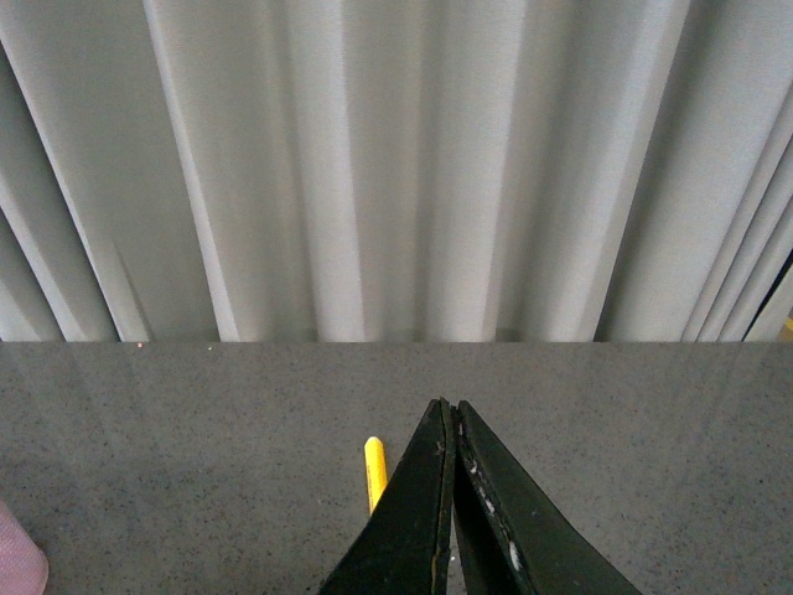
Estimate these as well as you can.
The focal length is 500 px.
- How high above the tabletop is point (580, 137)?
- about 22.8cm
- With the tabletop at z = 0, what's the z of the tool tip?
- about 26.8cm
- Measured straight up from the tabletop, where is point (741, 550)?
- about 0.0cm
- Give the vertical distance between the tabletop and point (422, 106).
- about 25.1cm
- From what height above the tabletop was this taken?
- about 33.9cm
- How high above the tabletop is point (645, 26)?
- about 32.5cm
